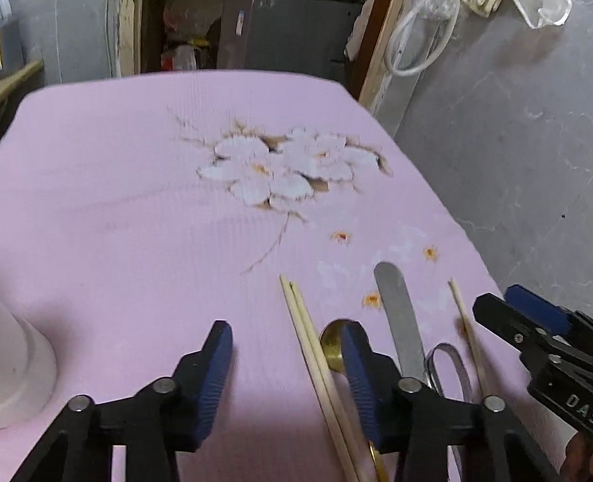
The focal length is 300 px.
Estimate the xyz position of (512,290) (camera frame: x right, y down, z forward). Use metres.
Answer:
(0.157, 0.034, 0.173)

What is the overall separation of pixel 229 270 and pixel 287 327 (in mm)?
47

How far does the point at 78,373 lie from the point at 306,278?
14.0 centimetres

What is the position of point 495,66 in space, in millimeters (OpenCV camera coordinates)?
(487, -430, 515)

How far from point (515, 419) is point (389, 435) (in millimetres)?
38

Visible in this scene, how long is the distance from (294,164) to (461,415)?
0.231m

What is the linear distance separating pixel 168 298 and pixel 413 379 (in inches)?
5.00

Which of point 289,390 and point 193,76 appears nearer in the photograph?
point 289,390

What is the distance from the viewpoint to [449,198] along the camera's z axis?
75.5 cm

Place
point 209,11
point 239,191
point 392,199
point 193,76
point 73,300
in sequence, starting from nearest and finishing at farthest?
point 73,300 < point 239,191 < point 392,199 < point 193,76 < point 209,11

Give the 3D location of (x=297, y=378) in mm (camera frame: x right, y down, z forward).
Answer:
(1, 67, 135)

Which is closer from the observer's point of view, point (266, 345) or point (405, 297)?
point (266, 345)

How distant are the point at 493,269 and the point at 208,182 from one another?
0.699 meters

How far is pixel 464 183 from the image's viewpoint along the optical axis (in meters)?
0.692

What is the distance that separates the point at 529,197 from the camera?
1.671 feet

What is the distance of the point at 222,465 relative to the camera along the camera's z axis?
10.0 cm

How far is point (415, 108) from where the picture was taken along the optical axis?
82.3cm

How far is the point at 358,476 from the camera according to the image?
4.14 inches

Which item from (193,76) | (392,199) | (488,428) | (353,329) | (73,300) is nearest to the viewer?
(488,428)

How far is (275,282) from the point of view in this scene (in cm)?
17.0

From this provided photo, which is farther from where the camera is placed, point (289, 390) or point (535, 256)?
point (535, 256)

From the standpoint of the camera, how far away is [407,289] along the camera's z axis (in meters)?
0.185

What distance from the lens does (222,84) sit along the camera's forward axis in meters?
0.342
